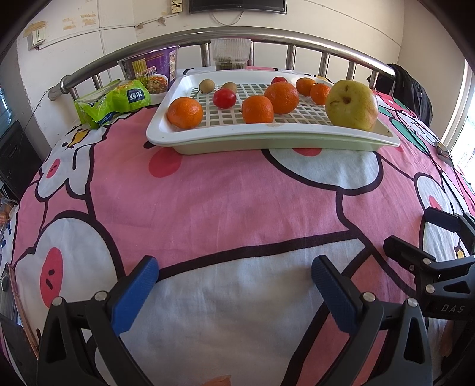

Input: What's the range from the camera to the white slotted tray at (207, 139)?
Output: about 13.9 centimetres
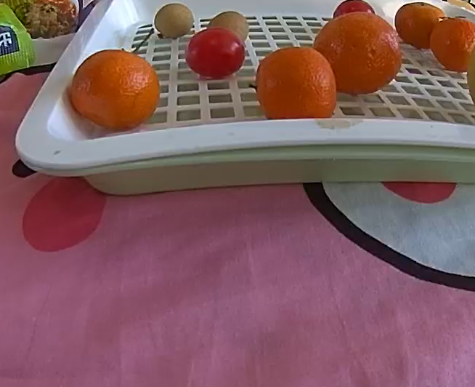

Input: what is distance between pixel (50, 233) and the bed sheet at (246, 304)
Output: about 8.3 centimetres
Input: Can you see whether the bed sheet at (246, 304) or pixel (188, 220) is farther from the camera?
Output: pixel (188, 220)
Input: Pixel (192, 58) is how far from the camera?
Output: about 23.0 centimetres
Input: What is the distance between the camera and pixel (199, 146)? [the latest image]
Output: about 14.3 centimetres
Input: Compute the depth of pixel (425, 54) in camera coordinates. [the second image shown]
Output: about 29.7 centimetres
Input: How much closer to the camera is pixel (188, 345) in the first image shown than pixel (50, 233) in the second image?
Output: 8.5 centimetres
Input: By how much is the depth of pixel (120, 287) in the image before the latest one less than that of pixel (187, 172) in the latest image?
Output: 9.8 centimetres
